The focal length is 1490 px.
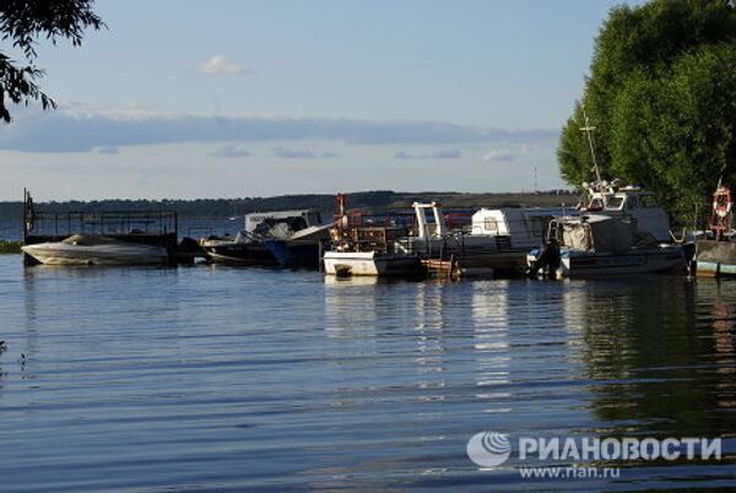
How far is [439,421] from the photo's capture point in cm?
1861

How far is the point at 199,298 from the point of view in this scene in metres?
50.9

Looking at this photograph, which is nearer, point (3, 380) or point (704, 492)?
point (704, 492)

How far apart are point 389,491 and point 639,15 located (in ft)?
223

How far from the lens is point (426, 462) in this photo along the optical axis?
15.8 meters

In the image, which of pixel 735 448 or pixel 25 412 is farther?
pixel 25 412

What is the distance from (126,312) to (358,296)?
873cm

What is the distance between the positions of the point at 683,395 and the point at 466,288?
32.1 meters

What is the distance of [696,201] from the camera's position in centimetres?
7281

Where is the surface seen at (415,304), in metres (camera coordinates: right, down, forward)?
(1.39, 1.72, 43.94)

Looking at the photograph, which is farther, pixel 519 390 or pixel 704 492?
pixel 519 390

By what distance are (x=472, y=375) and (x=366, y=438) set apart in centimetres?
643

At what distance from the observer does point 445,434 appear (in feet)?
57.4

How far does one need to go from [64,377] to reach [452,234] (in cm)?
4072

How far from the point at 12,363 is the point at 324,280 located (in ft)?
115

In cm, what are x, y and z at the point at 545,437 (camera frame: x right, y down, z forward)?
(203, 218, 1705)

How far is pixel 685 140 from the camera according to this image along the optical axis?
7338 centimetres

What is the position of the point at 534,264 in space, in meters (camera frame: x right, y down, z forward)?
(6.52, 0.70, 58.41)

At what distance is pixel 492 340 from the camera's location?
3050 cm

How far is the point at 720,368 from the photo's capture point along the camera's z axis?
23.5 metres

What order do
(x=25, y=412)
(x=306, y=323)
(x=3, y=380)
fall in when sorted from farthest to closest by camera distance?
(x=306, y=323) > (x=3, y=380) > (x=25, y=412)

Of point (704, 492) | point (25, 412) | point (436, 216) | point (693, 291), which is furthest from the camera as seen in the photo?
point (436, 216)

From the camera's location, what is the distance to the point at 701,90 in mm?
72250
